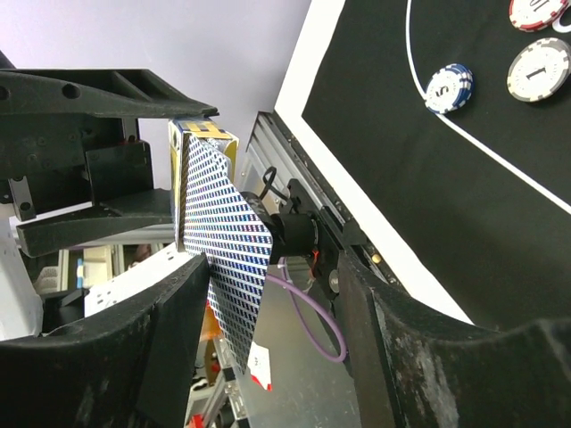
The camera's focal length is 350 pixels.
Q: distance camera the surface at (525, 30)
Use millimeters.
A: 267 mm
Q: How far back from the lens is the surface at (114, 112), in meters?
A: 0.206 m
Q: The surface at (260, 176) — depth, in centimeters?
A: 68.9 cm
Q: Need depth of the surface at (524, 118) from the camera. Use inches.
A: 10.7 in
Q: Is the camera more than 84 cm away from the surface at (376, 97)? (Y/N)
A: N
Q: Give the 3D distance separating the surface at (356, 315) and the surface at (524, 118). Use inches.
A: 10.1 in
